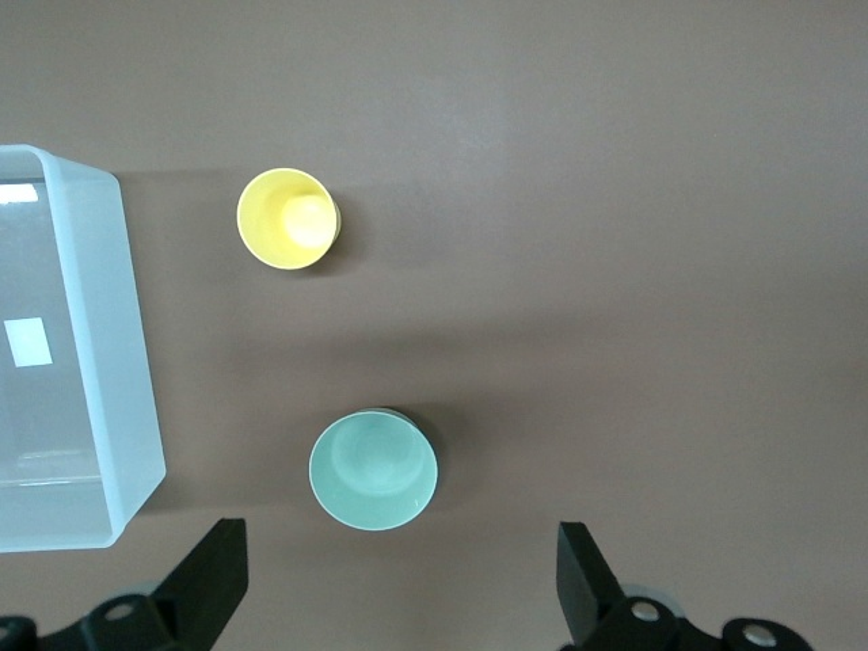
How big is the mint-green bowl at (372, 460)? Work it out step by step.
True size: about 12.0 cm
Edge pixels: (345, 416), (400, 525)
Size in the image = sqrt((400 - 345)^2 + (525 - 416)^2) = 122 px
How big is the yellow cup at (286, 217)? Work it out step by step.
True size: about 8.5 cm
Edge pixels: (252, 252), (320, 184)
Size in the image = sqrt((320 - 252)^2 + (252 - 184)^2) = 96 px
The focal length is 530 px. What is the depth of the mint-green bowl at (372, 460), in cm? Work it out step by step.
Distance = focal length * true size / size in the image = 530 * 12.0 / 122 = 52.1 cm
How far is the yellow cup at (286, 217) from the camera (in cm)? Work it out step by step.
Distance = focal length * true size / size in the image = 530 * 8.5 / 96 = 46.9 cm
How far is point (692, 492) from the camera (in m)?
0.553
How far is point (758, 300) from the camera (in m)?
0.506
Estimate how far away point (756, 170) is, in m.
0.477
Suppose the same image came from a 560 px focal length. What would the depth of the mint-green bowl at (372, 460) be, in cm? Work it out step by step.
Distance = focal length * true size / size in the image = 560 * 12.0 / 122 = 55.1 cm
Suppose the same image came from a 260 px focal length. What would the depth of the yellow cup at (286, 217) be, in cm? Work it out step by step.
Distance = focal length * true size / size in the image = 260 * 8.5 / 96 = 23.0 cm
